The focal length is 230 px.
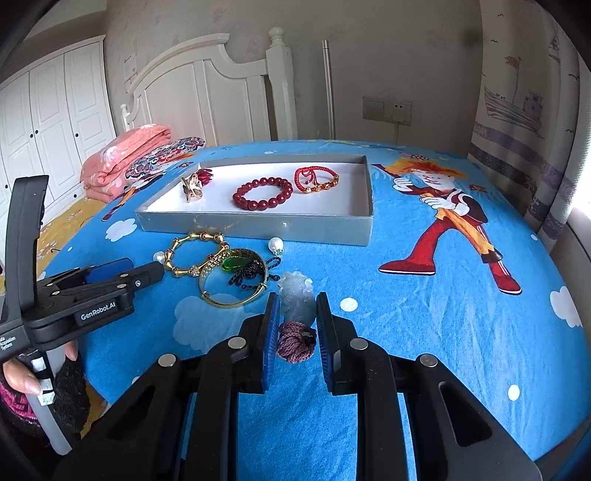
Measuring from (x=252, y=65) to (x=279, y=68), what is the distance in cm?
14.3

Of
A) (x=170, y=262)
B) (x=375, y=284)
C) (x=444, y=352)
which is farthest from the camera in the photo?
(x=170, y=262)

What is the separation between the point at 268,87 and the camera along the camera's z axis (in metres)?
0.747

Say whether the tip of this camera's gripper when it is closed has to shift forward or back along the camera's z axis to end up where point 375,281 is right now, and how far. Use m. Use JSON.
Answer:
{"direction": "forward", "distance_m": 0.041}

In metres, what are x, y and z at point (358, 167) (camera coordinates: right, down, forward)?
(0.089, -0.113, 0.314)

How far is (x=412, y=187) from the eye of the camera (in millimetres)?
292

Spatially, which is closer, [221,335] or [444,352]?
[444,352]

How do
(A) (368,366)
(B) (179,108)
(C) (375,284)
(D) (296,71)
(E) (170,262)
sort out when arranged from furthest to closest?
(B) (179,108)
(D) (296,71)
(E) (170,262)
(C) (375,284)
(A) (368,366)

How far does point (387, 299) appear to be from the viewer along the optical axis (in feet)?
0.513

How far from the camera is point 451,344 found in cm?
11.8

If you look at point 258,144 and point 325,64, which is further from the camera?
point 325,64

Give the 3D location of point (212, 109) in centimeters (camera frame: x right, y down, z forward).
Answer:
(-40.7, -64.9, 90.1)

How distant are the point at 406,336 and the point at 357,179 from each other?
0.750 feet

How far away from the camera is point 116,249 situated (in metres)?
0.242

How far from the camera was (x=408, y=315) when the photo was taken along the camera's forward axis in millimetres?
143

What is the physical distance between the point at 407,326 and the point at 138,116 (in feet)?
6.202

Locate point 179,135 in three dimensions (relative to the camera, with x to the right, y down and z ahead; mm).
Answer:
(-683, -634, 1086)

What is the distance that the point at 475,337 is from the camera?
0.116 meters

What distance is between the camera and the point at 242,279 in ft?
0.597

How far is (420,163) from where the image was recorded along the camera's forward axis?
1.228 ft

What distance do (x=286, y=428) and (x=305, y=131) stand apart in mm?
928

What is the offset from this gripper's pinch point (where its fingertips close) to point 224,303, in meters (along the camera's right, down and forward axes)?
(-0.057, 0.009, 0.037)

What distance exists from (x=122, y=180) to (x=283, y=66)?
0.927 meters

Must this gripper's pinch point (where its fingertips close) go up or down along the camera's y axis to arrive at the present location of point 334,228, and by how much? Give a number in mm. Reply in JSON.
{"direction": "up", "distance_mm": 50}

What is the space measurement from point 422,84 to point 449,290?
74.7 centimetres

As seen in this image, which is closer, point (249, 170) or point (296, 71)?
point (249, 170)

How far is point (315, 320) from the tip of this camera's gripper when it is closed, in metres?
0.021
